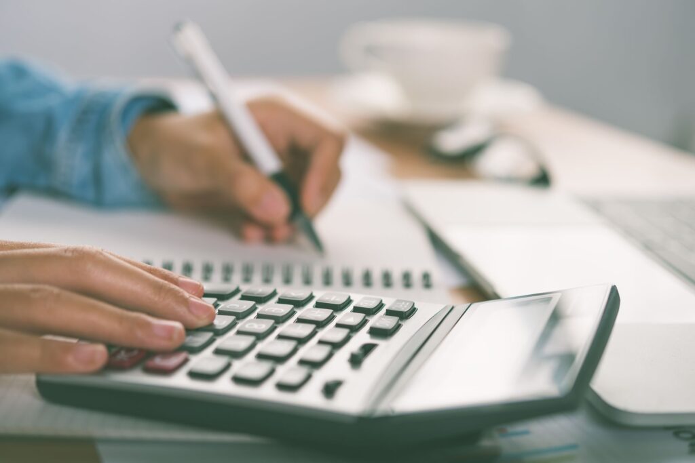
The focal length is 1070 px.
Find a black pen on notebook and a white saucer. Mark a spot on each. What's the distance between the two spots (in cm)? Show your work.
Black pen on notebook: at (238, 116), depth: about 52.2 cm
White saucer: at (401, 112), depth: about 70.9 cm
Difference in the image plane: about 9.2 cm
Depth difference = 70.9 - 52.2 = 18.7 cm
Total distance = sqrt(difference in the image plane^2 + depth difference^2) = sqrt(9.2^2 + 18.7^2) = 20.8 cm
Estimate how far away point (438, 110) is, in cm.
70.6
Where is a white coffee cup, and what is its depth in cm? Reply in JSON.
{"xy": [428, 57], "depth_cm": 68.1}
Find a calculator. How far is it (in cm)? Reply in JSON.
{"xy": [358, 368], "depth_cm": 34.7}
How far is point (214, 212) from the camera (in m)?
0.542
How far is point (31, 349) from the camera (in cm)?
35.0
